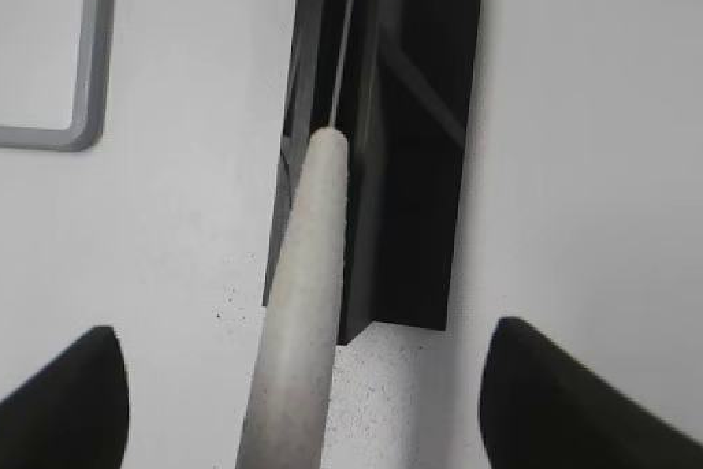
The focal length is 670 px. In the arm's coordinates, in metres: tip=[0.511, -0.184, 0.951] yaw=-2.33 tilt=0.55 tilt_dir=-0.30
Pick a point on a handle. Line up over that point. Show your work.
Handle: at (290, 387)
Going straight down, the gripper lands at: (338, 358)
Gap right in the image: about -0.009 m
Gap up in the image: about -0.006 m
Image right, in the arm's axes = (cos(yaw), sin(yaw)) = (cos(-2.33), sin(-2.33)) = (-0.688, -0.725)
Image up, in the arm's axes = (-sin(yaw), cos(yaw)) = (0.725, -0.688)
Move = gap right * image right + gap up * image up = -0.009 * (-0.688, -0.725) + (-0.006) * (0.725, -0.688) = (0.002, 0.011) m
Target = tip + move = (0.511, -0.184) + (0.002, 0.011) = (0.513, -0.173) m
Length of the move = sqrt(0.002^2 + 0.011^2) = 0.011 m
Lined up before the move (within 0.02 m)? 0.011 < 0.02, so yes
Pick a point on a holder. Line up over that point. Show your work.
Holder: at (406, 140)
Going straight down, the gripper lands at: (338, 358)
Gap right in the image: about 0.005 m
Gap up in the image: about 0.073 m
Image right, in the arm's axes = (cos(yaw), sin(yaw)) = (cos(-2.33), sin(-2.33)) = (-0.688, -0.725)
Image up, in the arm's axes = (-sin(yaw), cos(yaw)) = (0.725, -0.688)
Move = gap right * image right + gap up * image up = 0.005 * (-0.688, -0.725) + 0.073 * (0.725, -0.688) = (0.049, -0.054) m
Target = tip + move = (0.511, -0.184) + (0.049, -0.054) = (0.560, -0.238) m
Length of the move = sqrt(0.049^2 + (-0.054)^2) = 0.073 m
Lined up before the move (within 0.02 m)? 0.073 >= 0.02, so no
